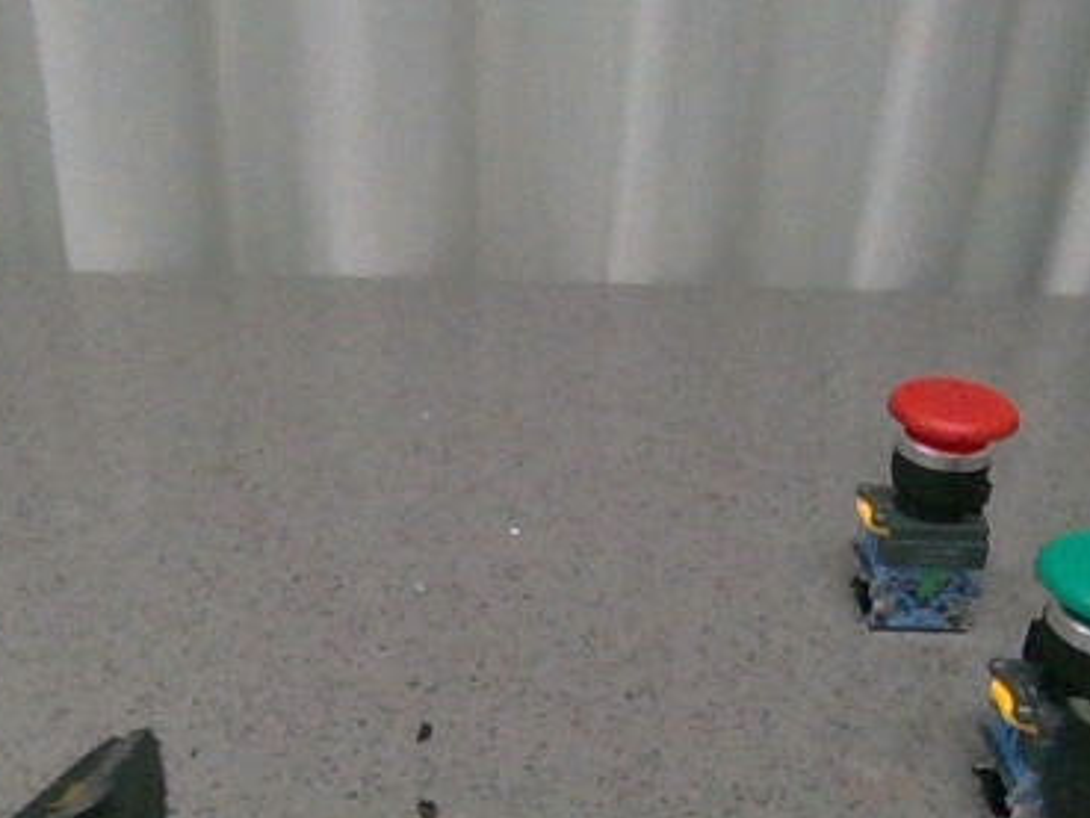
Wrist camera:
Give the horizontal direction the red-capped button has to move in to be centred in the image. left
Does the red-capped button measure wider than 2 in? Answer yes or no. No.
